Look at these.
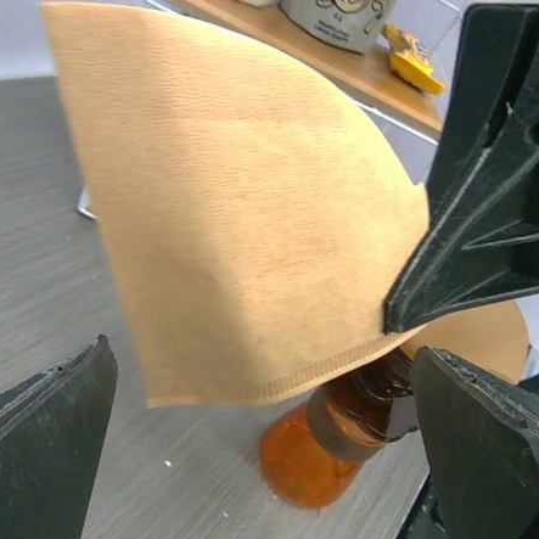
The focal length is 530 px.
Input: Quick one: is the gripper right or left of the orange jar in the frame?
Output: Left
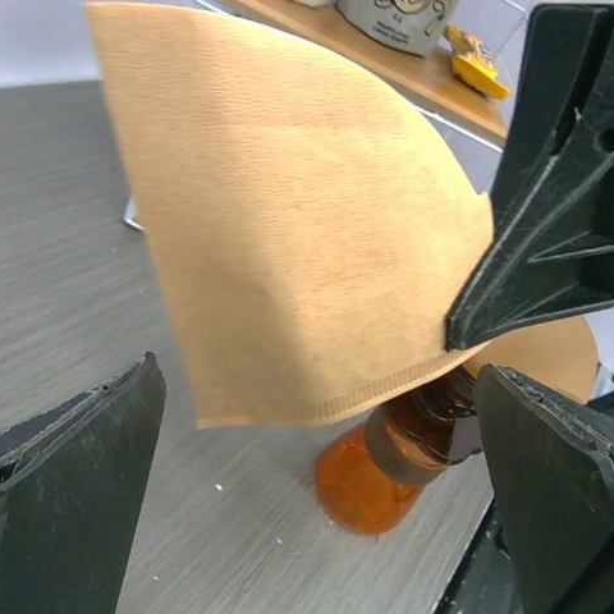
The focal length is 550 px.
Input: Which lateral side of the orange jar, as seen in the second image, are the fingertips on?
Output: Left
